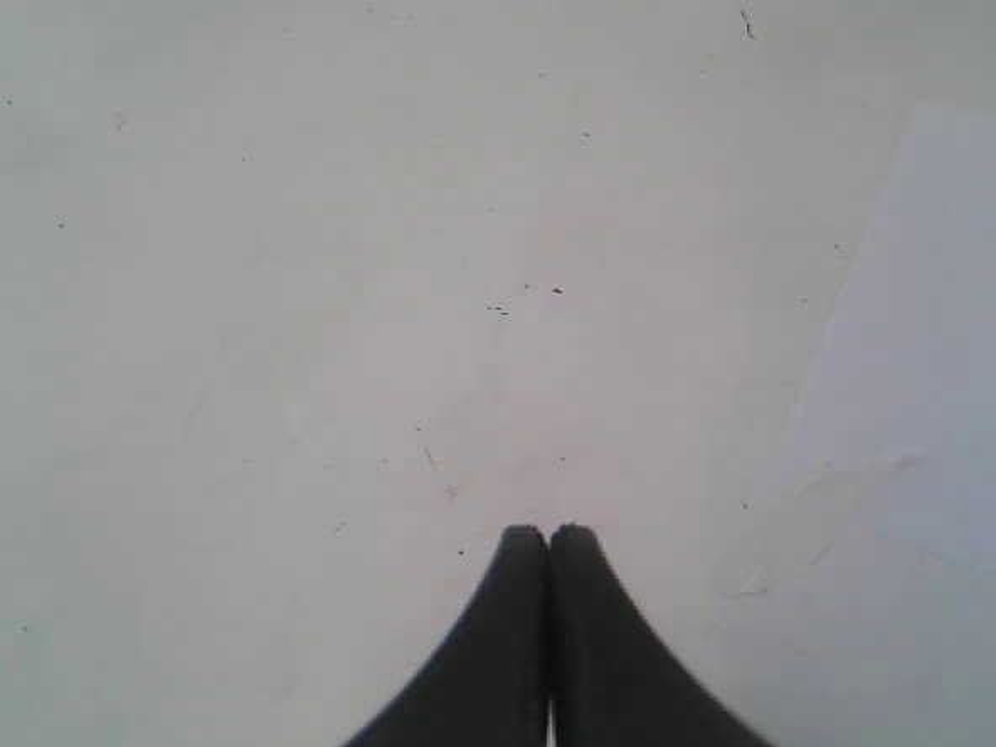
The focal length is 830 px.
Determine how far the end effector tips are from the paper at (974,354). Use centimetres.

About 21.9cm.

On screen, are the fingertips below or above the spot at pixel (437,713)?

Above.

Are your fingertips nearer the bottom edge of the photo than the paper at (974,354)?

Yes.

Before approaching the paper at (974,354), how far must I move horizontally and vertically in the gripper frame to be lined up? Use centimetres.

Right by 14.5cm and down by 2.2cm.

